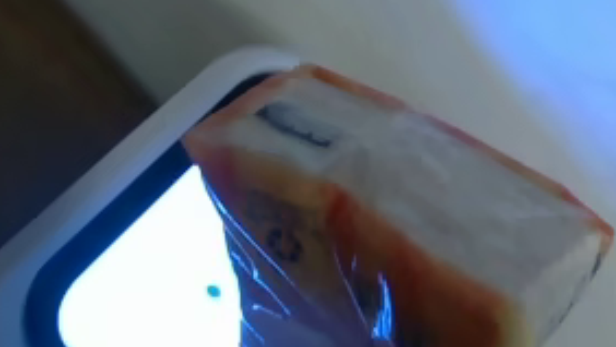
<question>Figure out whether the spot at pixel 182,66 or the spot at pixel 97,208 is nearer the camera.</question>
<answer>spot at pixel 97,208</answer>
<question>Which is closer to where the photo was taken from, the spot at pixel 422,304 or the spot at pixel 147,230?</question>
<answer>spot at pixel 422,304</answer>
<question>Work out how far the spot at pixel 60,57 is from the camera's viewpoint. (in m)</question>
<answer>0.258</answer>
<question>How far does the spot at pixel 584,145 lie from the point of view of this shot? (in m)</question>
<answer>0.197</answer>
